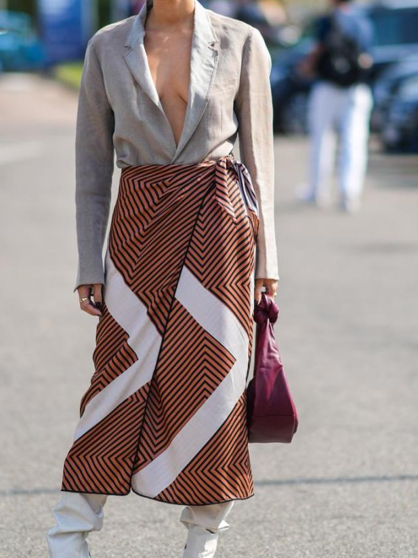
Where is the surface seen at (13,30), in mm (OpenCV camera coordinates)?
(-5435, -6907, 44907)

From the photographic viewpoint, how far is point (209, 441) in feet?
13.7

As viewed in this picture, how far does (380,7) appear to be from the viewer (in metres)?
24.7

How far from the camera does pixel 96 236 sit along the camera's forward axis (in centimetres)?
438

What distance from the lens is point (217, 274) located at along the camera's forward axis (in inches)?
165

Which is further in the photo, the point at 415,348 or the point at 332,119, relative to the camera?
the point at 332,119

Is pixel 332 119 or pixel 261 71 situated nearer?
pixel 261 71

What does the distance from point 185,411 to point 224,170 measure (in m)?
0.64

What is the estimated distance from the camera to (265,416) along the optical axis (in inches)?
168

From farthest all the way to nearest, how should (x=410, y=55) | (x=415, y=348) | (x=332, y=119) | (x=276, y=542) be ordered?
1. (x=410, y=55)
2. (x=332, y=119)
3. (x=415, y=348)
4. (x=276, y=542)

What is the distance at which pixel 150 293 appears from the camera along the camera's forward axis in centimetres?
422

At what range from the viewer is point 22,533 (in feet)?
17.1

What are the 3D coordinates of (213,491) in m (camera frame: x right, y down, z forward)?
(0.01, 0.54, 4.17)

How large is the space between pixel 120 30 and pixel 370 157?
17057 mm

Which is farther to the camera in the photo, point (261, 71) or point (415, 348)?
point (415, 348)

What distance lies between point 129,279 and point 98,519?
64 cm

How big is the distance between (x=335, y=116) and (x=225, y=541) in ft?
32.3

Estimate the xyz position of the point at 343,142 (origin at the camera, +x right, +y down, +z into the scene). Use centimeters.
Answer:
(120, -122, 1454)

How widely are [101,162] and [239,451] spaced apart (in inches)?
34.0

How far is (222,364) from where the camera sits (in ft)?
13.7

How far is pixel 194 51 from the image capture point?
4.24 meters

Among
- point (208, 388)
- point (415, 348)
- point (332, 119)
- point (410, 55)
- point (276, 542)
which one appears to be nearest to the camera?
point (208, 388)

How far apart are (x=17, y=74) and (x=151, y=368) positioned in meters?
40.3
